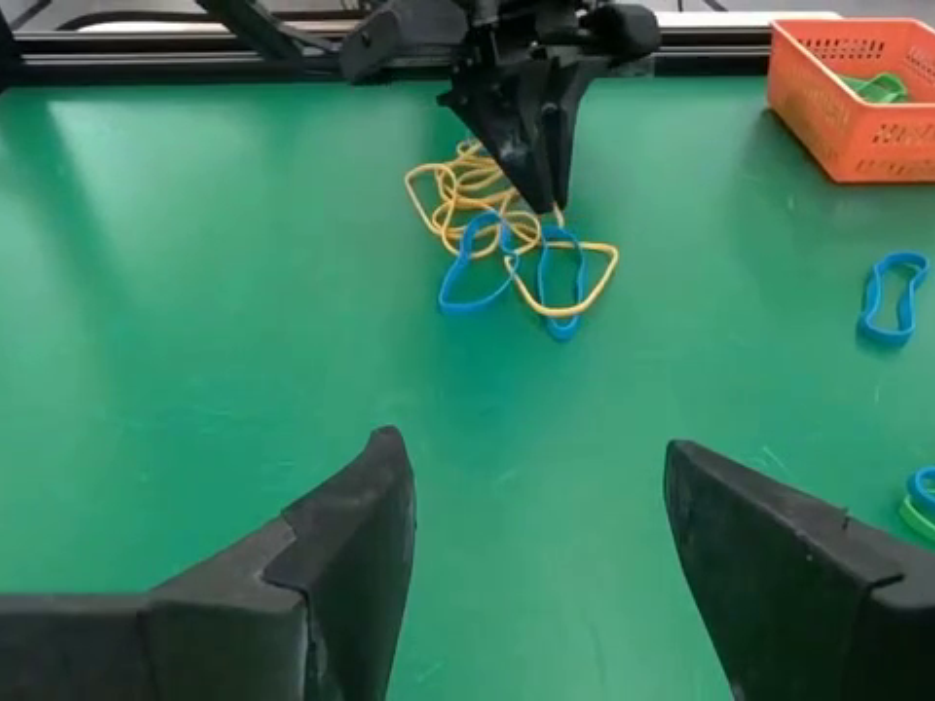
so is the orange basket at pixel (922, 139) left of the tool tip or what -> No
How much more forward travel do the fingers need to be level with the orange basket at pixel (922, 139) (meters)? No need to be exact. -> Around 0.30 meters
